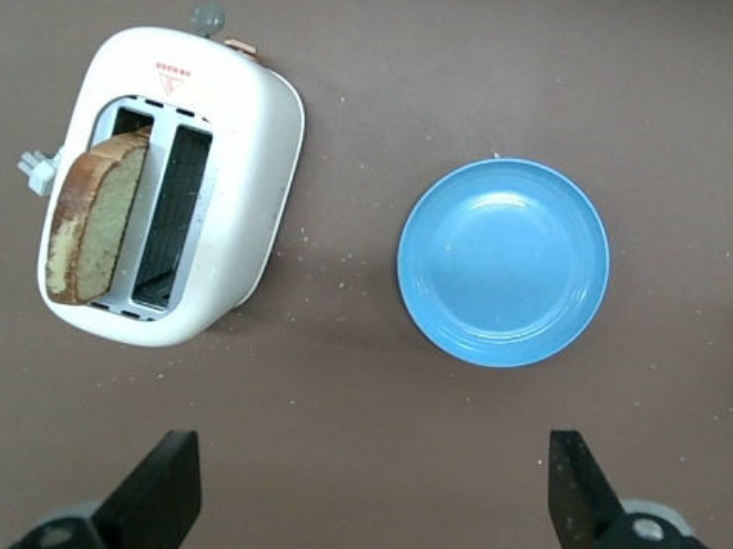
Q: Mirror this picture across its horizontal midline: is the blue plate at x=505, y=246 now right or left of centre?
A: Right
Q: If the camera wanted to lean toward the blue plate at x=505, y=246, which way would it lean, left or right?
A: Right
Q: Would the white toaster have to move leftward in the picture to reach its centre?
A: No
